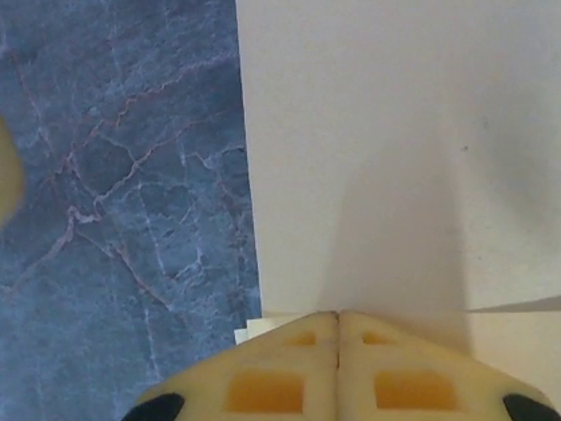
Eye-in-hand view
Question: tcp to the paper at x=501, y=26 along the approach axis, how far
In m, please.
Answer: The along-axis distance from the fingertips to the paper at x=501, y=26 works out to 0.014 metres.

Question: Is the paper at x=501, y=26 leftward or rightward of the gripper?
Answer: The paper at x=501, y=26 lies to the gripper's right.

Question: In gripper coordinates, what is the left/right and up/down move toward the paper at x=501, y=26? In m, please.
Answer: The alignment correction needed for the paper at x=501, y=26 in the gripper's own frame is 0.025 metres to the right and 0.053 metres up.

